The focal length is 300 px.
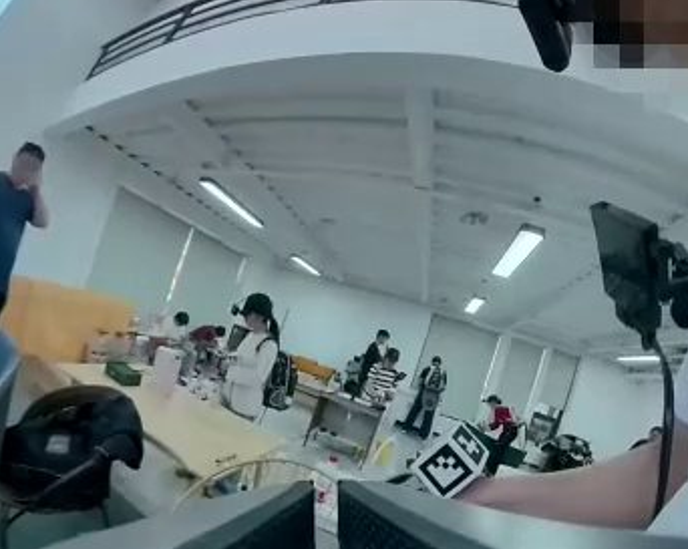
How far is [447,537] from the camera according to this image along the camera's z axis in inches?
2.17

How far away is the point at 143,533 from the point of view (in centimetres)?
4.9

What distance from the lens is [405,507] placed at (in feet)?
0.232

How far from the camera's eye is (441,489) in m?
0.325

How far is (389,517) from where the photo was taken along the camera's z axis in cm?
6.6
